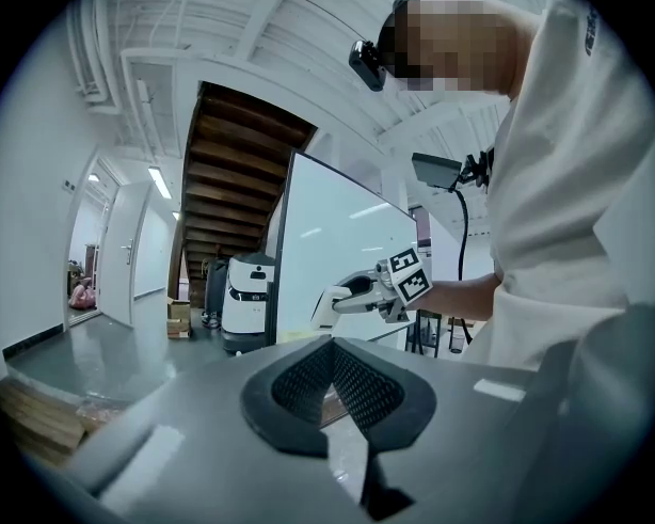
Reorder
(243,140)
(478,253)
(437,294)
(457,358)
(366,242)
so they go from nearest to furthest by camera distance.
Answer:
1. (437,294)
2. (366,242)
3. (243,140)
4. (457,358)
5. (478,253)

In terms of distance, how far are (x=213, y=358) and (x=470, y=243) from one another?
6853 millimetres

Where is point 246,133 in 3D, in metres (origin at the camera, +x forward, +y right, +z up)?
(1.304, -0.841, 1.329)

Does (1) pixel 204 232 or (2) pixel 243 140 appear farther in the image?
(1) pixel 204 232

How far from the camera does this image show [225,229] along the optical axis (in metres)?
2.13

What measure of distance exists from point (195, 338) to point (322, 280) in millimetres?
1960

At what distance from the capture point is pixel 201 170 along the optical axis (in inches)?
55.25

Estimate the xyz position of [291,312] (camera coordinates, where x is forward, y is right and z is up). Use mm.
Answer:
(565, -130, -183)

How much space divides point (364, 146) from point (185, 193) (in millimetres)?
2175

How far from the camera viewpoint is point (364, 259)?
0.82 meters

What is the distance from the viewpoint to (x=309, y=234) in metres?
0.63

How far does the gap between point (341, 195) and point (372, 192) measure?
0.28 meters

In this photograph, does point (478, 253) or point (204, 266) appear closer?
point (204, 266)

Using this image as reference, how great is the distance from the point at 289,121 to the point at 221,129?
710 mm

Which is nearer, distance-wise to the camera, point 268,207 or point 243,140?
point 243,140

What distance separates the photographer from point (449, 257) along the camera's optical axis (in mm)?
4790

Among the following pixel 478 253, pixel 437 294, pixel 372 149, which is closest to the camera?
pixel 437 294

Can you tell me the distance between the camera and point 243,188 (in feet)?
6.06

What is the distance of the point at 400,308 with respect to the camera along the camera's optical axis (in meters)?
0.28

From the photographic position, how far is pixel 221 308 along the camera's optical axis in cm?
210.0

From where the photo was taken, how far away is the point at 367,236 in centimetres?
84.7

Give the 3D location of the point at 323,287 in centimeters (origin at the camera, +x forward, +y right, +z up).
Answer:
(65.2, -1.5, -10.5)

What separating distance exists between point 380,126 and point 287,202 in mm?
1774
